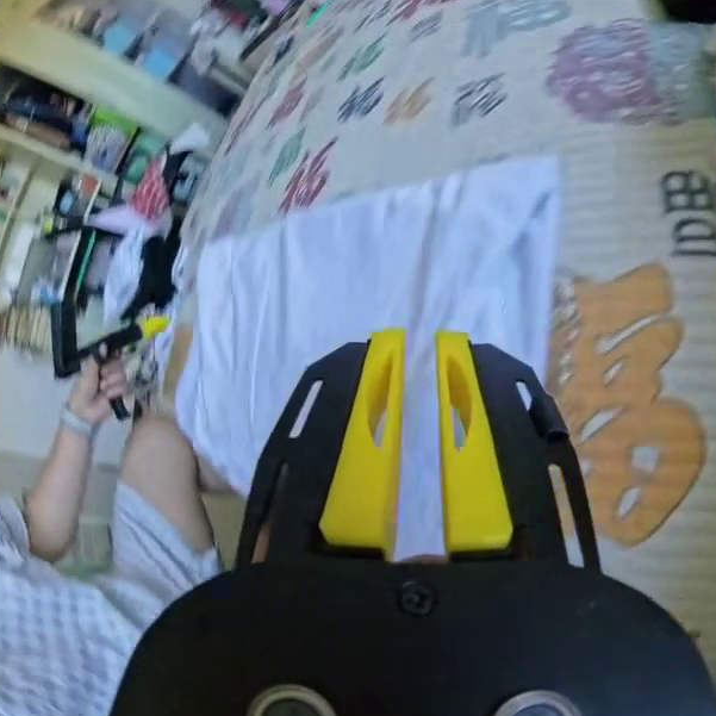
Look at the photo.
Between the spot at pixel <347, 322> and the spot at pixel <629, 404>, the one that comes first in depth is the spot at pixel <629, 404>.
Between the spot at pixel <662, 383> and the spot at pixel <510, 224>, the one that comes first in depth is the spot at pixel <662, 383>.
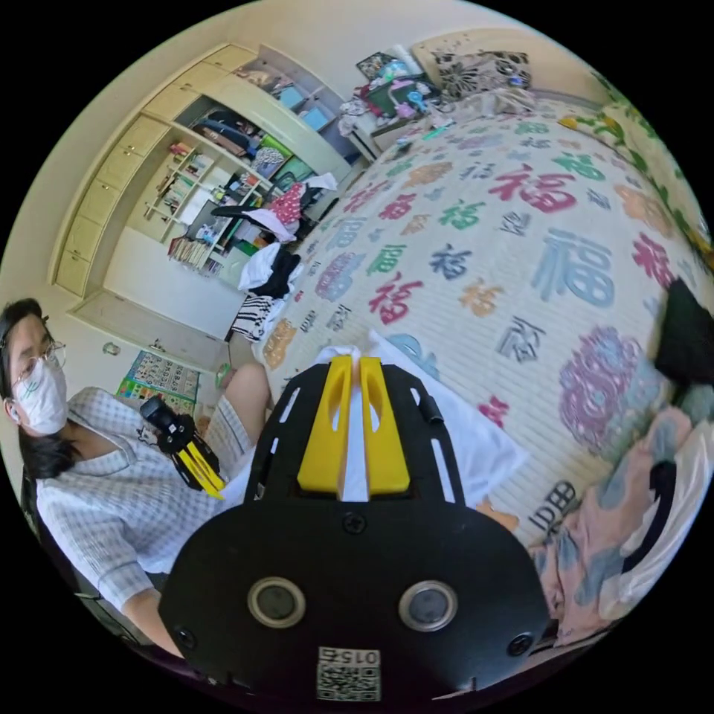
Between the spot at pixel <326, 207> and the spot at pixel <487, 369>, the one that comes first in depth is the spot at pixel <487, 369>.
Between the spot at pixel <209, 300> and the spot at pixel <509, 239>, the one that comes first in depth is the spot at pixel <509, 239>.
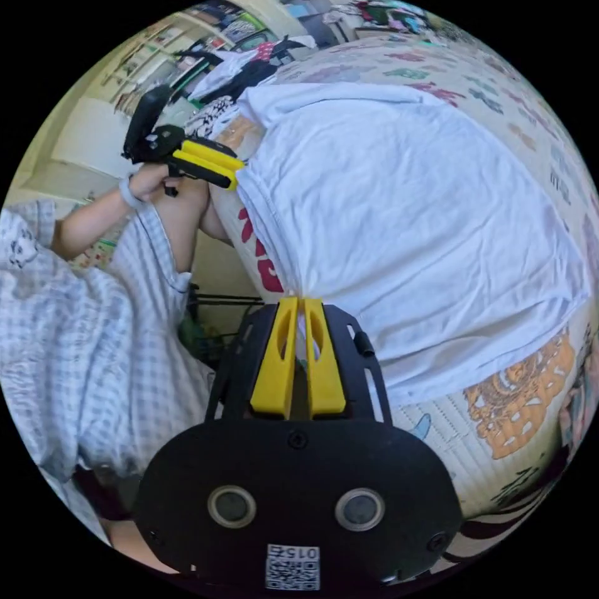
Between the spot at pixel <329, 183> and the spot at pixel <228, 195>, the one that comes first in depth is the spot at pixel <329, 183>.
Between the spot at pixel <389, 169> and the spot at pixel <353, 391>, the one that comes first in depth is the spot at pixel <353, 391>.
